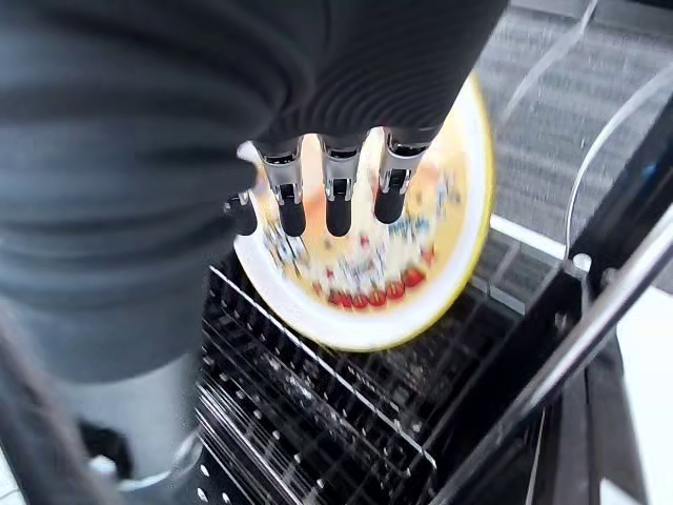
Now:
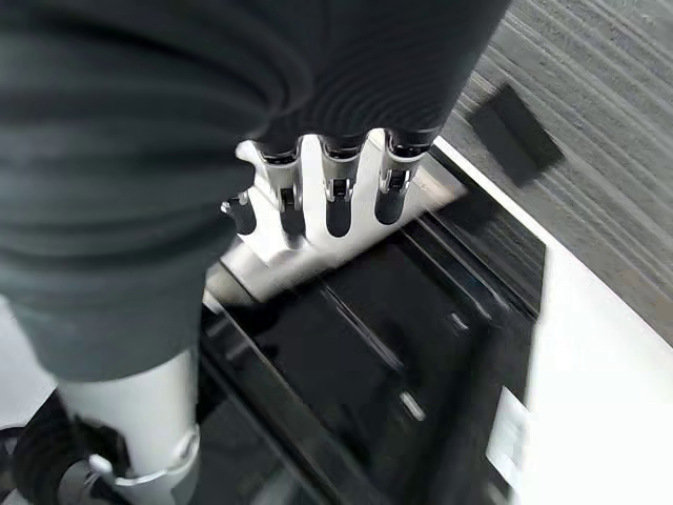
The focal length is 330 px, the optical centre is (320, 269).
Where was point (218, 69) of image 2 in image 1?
on the gripper
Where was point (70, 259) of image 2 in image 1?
on the gripper
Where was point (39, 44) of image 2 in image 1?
on the gripper
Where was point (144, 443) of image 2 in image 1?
on the gripper
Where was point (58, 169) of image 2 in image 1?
on the gripper
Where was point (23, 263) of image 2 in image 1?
on the gripper
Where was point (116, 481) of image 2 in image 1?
on the gripper
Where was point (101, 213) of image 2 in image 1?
on the gripper
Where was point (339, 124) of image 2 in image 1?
on the gripper
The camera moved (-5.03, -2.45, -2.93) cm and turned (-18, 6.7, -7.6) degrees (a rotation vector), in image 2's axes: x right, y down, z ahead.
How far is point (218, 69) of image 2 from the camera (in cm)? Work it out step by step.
In image 1: it moves with the camera, so can't triangulate
Estimated depth ~ 4.2 cm
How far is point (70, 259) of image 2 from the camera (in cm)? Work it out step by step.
In image 1: it moves with the camera, so can't triangulate
Estimated depth ~ 4.8 cm
